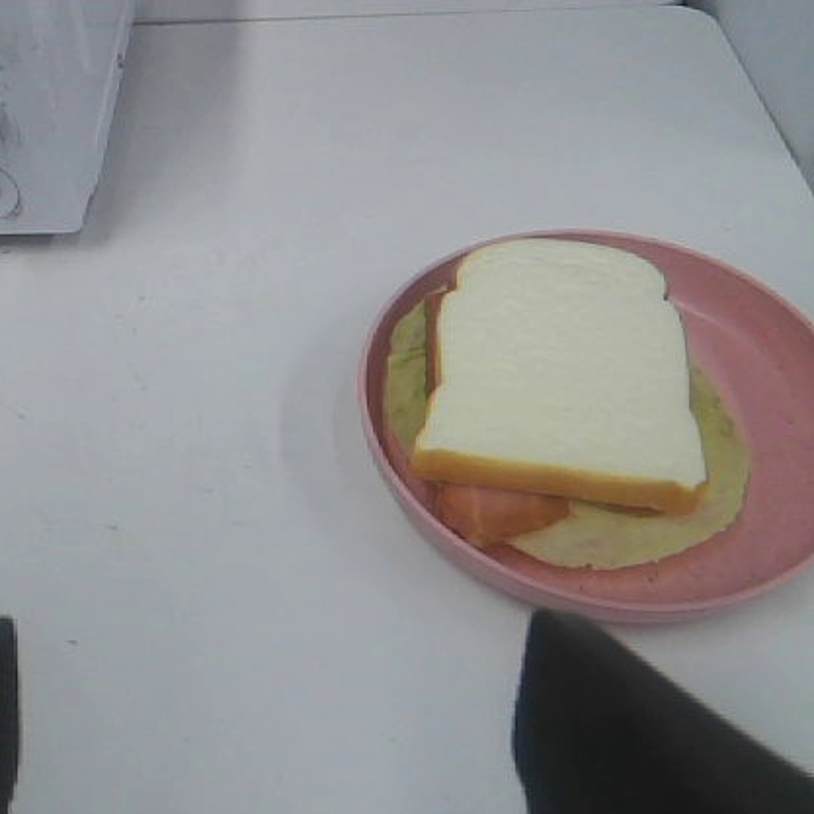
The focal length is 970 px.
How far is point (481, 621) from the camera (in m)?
0.386
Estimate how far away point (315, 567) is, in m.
0.404
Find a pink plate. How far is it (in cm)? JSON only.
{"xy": [785, 385], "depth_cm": 44.0}
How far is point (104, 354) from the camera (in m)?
0.487
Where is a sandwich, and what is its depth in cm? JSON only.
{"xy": [561, 424], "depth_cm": 38.1}
